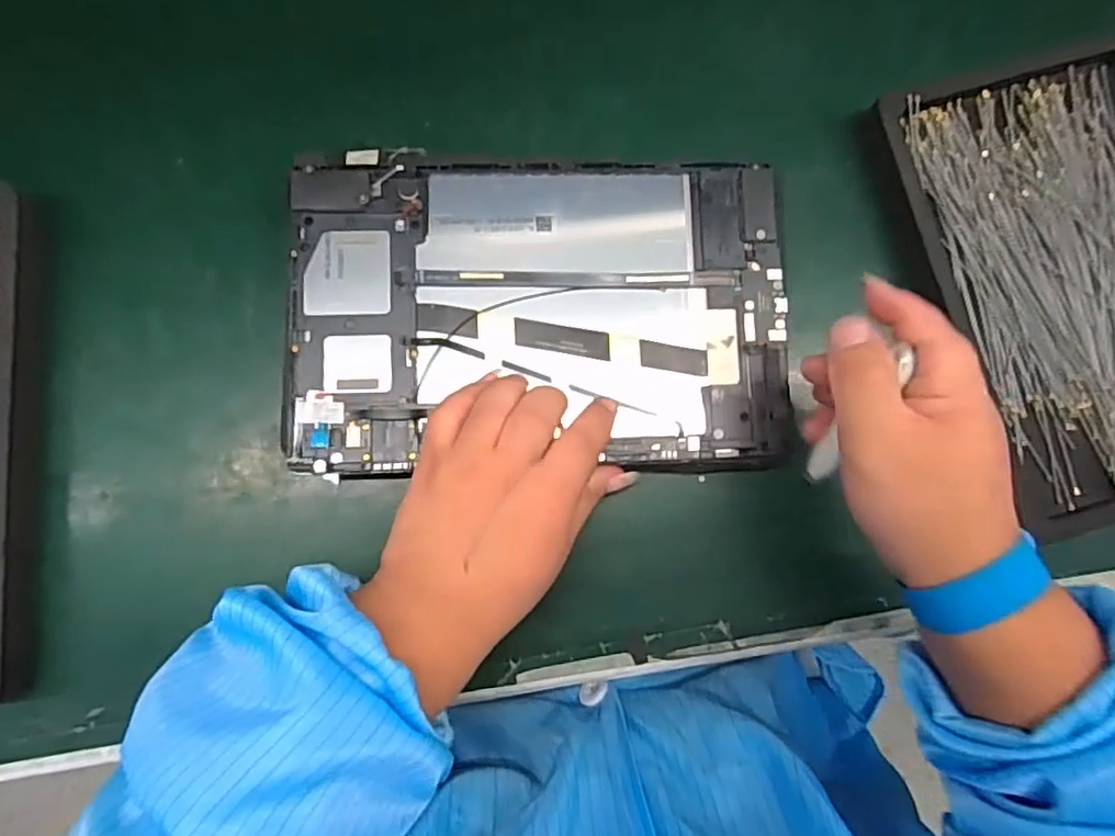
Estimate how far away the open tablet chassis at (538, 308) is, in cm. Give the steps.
Edge pixels: (288, 318), (788, 305)
Real size: about 24.6 cm
Apparent size = sqrt((788 - 288)^2 + (318 - 305)^2) = 500 px
Focal length: about 670 px
Depth = focal length * real size / apparent size = 670 * 24.6 / 500 = 33.0 cm
